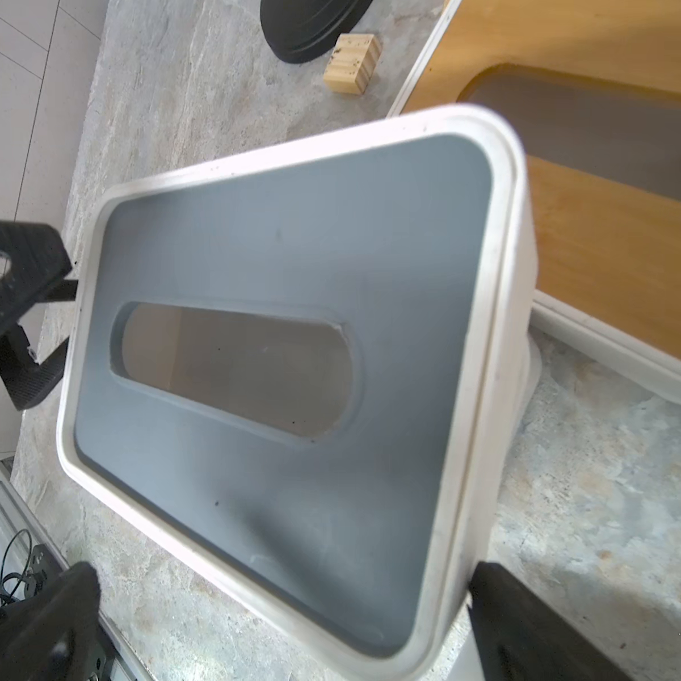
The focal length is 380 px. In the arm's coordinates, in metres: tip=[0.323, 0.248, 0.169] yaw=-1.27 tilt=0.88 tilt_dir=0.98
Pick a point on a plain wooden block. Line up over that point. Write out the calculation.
Plain wooden block: at (356, 53)
Going straight down, the gripper lands at: (294, 575)
Offset right in the image ≈ -0.038 m, after correcting for the viewing angle (in raw pixels, the point is right of the landing spot)
Offset up in the image ≈ 0.280 m
Image right, in the arm's axes = (cos(yaw), sin(yaw)) = (cos(-1.27), sin(-1.27)) = (0.296, -0.955)
Image up, in the arm's axes = (-sin(yaw), cos(yaw)) = (0.955, 0.296)
Move = offset right × image right + offset up × image up = -0.038 × (0.296, -0.955) + 0.280 × (0.955, 0.296) = (0.256, 0.119) m
Target = tip + move = (0.323, 0.248) + (0.256, 0.119) = (0.579, 0.367) m
Length of the move = √(0.256² + 0.119²) = 0.282 m
Lined up before moving (within 0.02 m)? 0.282 ≥ 0.02, so no
